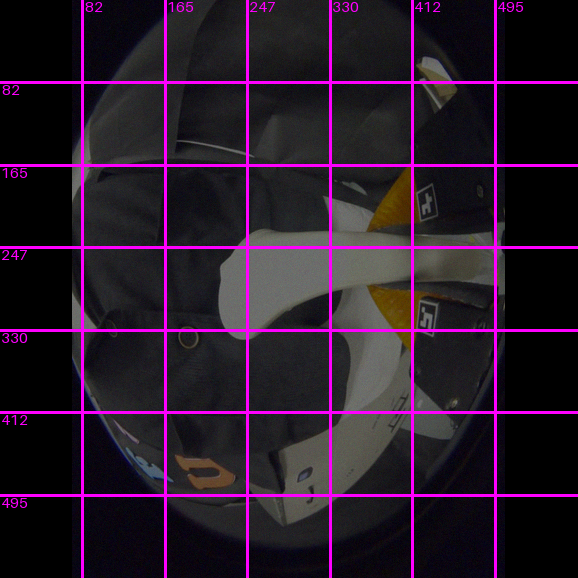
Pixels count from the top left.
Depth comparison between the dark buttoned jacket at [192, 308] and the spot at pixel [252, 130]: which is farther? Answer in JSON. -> {"answer": "spot at pixel [252, 130]"}
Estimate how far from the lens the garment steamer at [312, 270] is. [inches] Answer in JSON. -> {"answer_in": 4.8}
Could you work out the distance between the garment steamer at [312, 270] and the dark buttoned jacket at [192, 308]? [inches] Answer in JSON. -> {"answer_in": 5.3}
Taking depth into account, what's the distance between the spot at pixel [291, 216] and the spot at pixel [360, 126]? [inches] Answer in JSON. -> {"answer_in": 31.1}
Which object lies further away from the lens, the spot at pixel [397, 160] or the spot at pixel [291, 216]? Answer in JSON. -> {"answer": "spot at pixel [397, 160]"}
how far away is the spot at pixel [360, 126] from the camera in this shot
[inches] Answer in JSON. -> {"answer_in": 22.2}
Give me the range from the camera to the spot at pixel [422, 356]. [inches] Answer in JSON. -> {"answer_in": 2.4}
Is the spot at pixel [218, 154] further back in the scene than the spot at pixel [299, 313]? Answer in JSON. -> {"answer": true}
